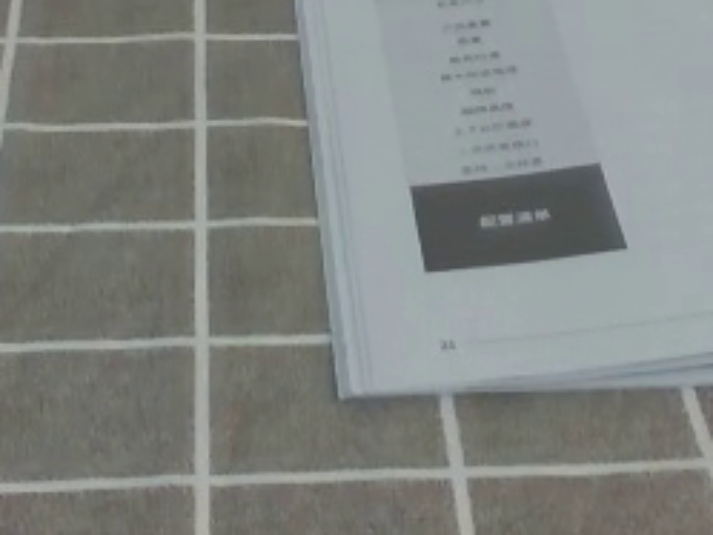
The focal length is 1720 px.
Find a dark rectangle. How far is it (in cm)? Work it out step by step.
Position in the image: (571, 213)
Endpoints: (418, 231), (611, 206)
Size in the image = √((611 − 418)² + (231 − 206)²) = 195 px
Real size ≈ 4.4 cm
Distance = focal length × real size ÷ size in the image = 1720 × 4.4 ÷ 195 = 38.8 cm
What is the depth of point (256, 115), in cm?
42.8
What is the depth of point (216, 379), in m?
0.353
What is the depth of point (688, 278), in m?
0.369
